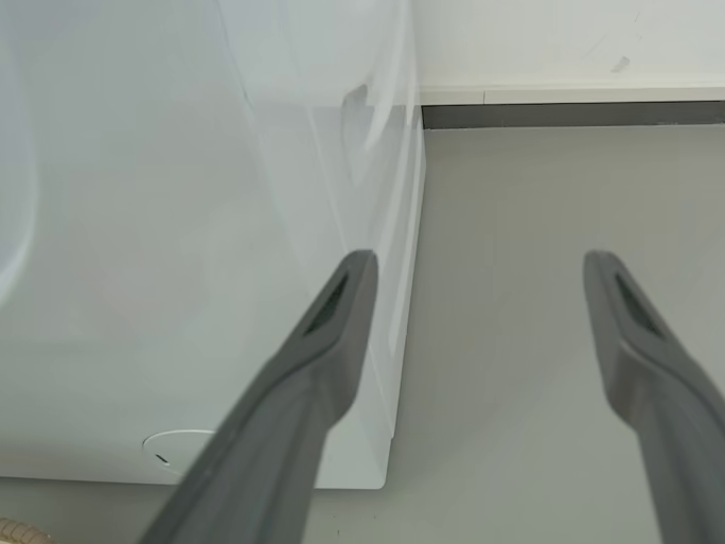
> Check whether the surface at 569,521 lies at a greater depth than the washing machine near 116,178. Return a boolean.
True
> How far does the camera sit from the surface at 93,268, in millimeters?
271 millimeters
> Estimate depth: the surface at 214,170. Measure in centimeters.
21.4 centimeters
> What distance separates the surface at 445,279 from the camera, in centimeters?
63.5 centimeters
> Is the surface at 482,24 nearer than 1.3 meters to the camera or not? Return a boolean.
True
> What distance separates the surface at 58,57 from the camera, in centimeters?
18.8 centimeters
